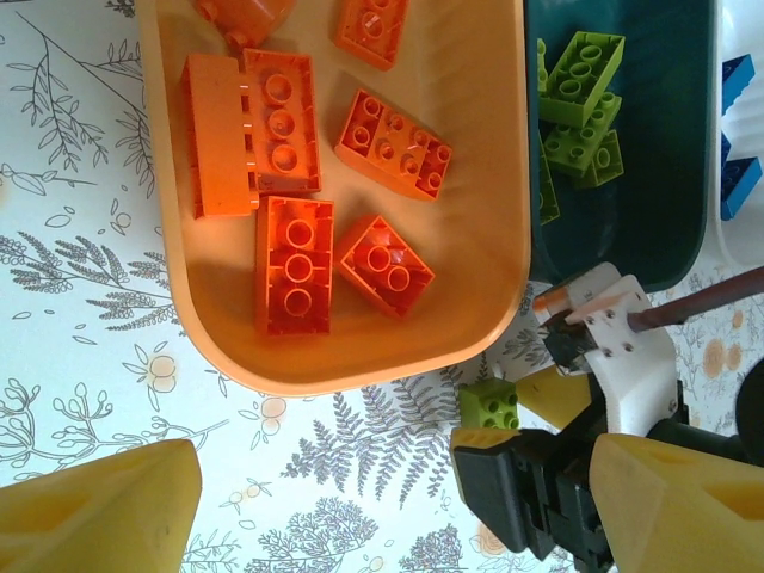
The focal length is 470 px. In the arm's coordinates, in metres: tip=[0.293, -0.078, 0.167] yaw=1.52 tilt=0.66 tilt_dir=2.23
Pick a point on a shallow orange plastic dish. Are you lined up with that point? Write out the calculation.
Shallow orange plastic dish: at (457, 76)
Spot straight below the gripper: (270, 375)
Error right in the image ~ 0.114 m
Error up in the image ~ 0.141 m
Image right, in the arm's axes = (cos(yaw), sin(yaw)) = (cos(1.52), sin(1.52)) = (0.051, 0.999)
Image up, in the arm's axes = (-sin(yaw), cos(yaw)) = (-0.999, 0.051)
Move = error right * image right + error up * image up = 0.114 * (0.051, 0.999) + 0.141 * (-0.999, 0.051) = (-0.135, 0.121) m
Target = tip + move = (0.293, -0.078) + (-0.135, 0.121) = (0.158, 0.043) m
Distance to move = sqrt((-0.135)**2 + 0.121**2) = 0.181 m
Lined up (within 0.02 m)? 0.181 >= 0.02, so no
